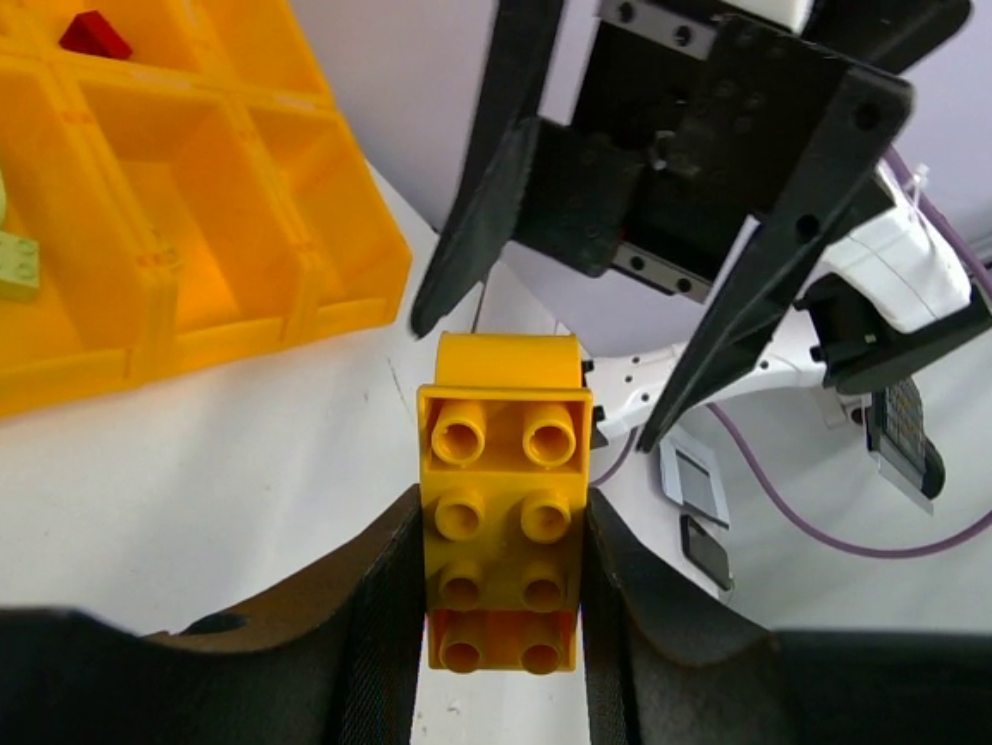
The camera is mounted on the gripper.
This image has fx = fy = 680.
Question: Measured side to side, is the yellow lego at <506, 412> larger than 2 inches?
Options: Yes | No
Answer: No

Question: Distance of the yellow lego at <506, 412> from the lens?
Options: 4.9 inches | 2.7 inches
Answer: 4.9 inches

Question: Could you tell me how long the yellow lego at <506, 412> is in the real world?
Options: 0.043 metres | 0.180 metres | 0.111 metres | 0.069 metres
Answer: 0.069 metres

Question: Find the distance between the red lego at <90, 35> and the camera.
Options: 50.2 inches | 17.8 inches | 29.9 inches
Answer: 17.8 inches

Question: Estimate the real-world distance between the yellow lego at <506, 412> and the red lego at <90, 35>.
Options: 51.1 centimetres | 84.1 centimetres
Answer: 51.1 centimetres

